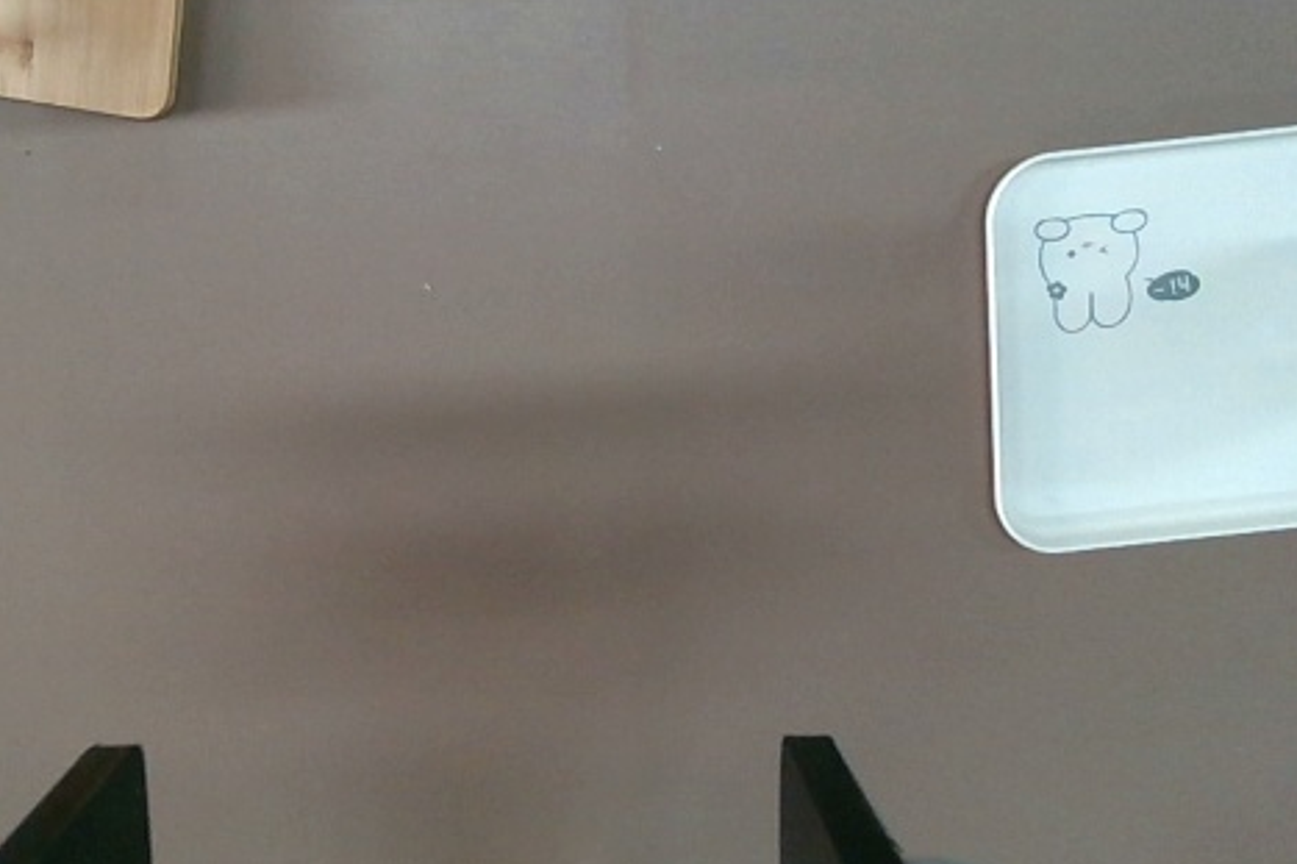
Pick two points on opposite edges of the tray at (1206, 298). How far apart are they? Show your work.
True size ≈ 21.9 cm
Edges: (1188, 140), (1230, 533)
Apparent size = √((1230 − 1188)² + (533 − 140)²) = 395 px
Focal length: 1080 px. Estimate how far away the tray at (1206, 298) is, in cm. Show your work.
Distance = focal length × true size / apparent size = 1080 × 21.9 / 395 = 59.9 cm
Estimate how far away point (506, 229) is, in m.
0.569
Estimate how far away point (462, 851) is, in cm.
63.5
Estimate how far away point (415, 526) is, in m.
0.598
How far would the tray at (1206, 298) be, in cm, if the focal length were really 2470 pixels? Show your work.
Distance = focal length × true size / apparent size = 2470 × 21.9 / 395 = 136.9 cm
